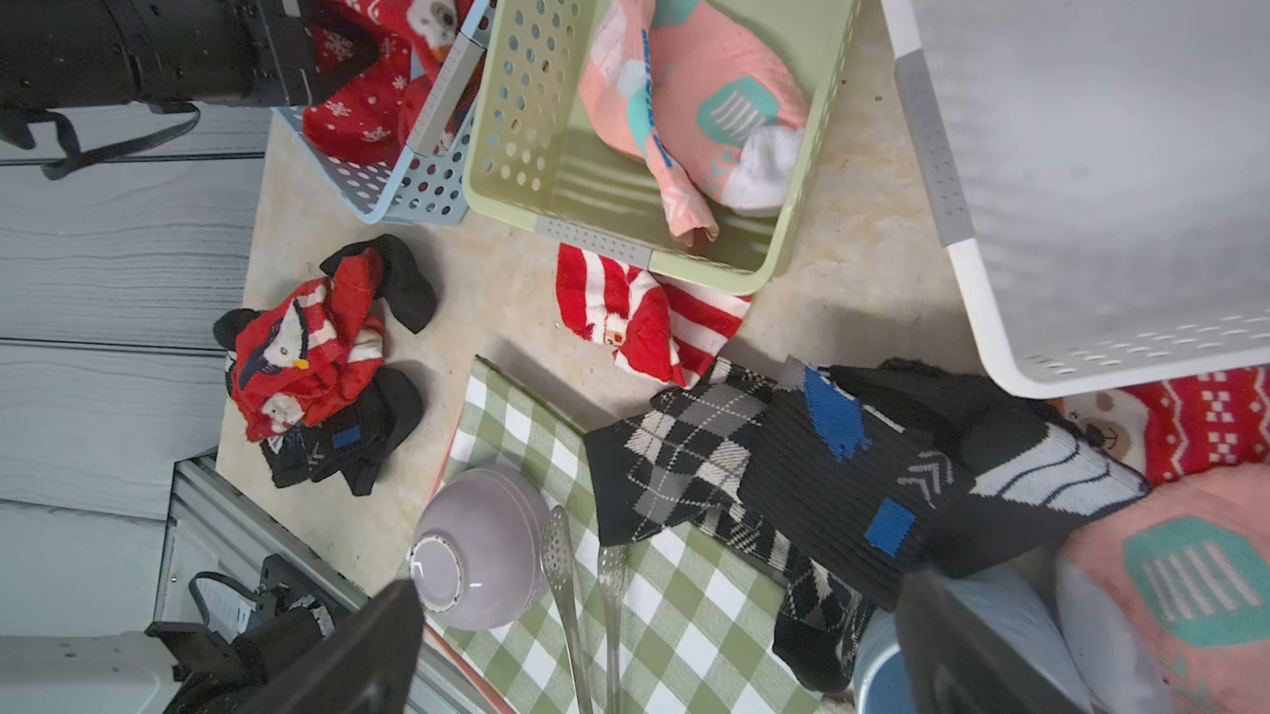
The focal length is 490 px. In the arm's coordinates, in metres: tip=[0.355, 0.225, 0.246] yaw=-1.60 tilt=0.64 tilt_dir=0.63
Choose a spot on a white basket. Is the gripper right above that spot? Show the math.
White basket: at (1107, 111)
Going straight down, the gripper lands at: (803, 426)
Error right in the image ≈ 0.138 m
Error up in the image ≈ 0.150 m
Image right, in the arm's axes = (cos(yaw), sin(yaw)) = (cos(-1.60), sin(-1.60)) = (-0.029, -1.000)
Image up, in the arm's axes = (-sin(yaw), cos(yaw)) = (1.000, -0.029)
Move = error right × image right + error up × image up = 0.138 × (-0.029, -1.000) + 0.150 × (1.000, -0.029) = (0.146, -0.142) m
Target = tip + move = (0.355, 0.225) + (0.146, -0.142) = (0.501, 0.083) m
Distance to move = √(0.146² + (-0.142)²) = 0.204 m
Lined up (within 0.02 m)? 0.204 ≥ 0.02, so no
